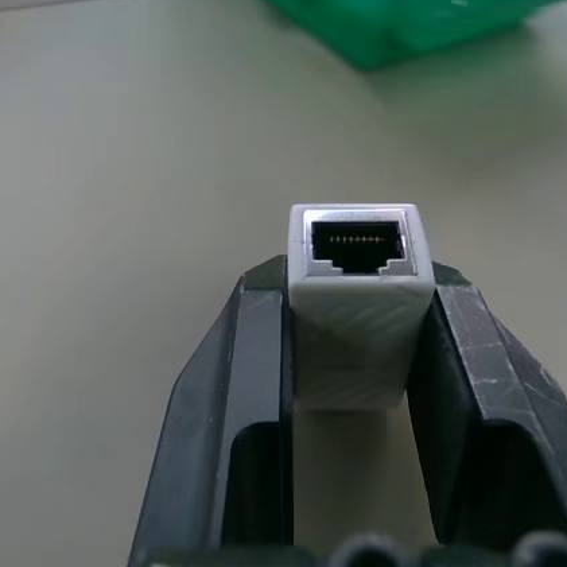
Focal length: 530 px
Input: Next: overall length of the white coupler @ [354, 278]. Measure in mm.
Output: 34 millimetres
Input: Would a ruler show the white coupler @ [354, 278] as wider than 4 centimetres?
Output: no
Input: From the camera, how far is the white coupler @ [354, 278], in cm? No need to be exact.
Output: 7 centimetres
